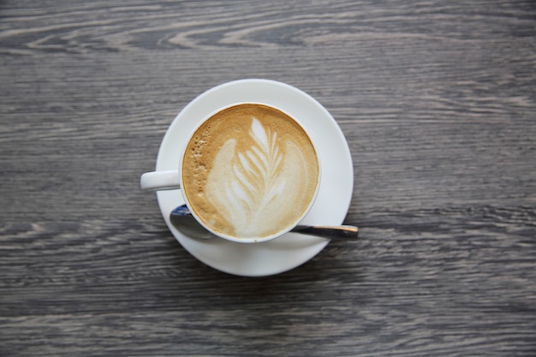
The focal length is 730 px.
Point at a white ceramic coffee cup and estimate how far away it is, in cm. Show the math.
Pixel: (176, 182)
Endpoints: (144, 174), (317, 193)
Apparent span = sqrt((317 - 144)^2 + (193 - 174)^2) = 174 px
Actual span ≈ 12.2 cm
Distance from the camera = focal length * actual span / apparent span = 730 * 12.2 / 174 = 51.2 cm
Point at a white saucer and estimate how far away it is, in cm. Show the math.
Pixel: (325, 198)
Endpoints: (262, 80), (267, 275)
Apparent span = sqrt((267 - 262)^2 + (275 - 80)^2) = 195 px
Actual span ≈ 14.8 cm
Distance from the camera = focal length * actual span / apparent span = 730 * 14.8 / 195 = 55.4 cm
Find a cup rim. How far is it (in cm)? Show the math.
Pixel: (253, 238)
Endpoints: (214, 111), (282, 235)
Apparent span = sqrt((282 - 214)^2 + (235 - 111)^2) = 141 px
Actual span ≈ 9.9 cm
Distance from the camera = focal length * actual span / apparent span = 730 * 9.9 / 141 = 51.3 cm
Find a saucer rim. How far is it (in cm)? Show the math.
Pixel: (296, 238)
Endpoints: (252, 276), (259, 79)
Apparent span = sqrt((259 - 252)^2 + (276 - 79)^2) = 197 px
Actual span ≈ 14.9 cm
Distance from the camera = focal length * actual span / apparent span = 730 * 14.9 / 197 = 55.2 cm
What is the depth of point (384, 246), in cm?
60.0
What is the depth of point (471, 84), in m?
0.610
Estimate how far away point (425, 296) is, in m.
0.600
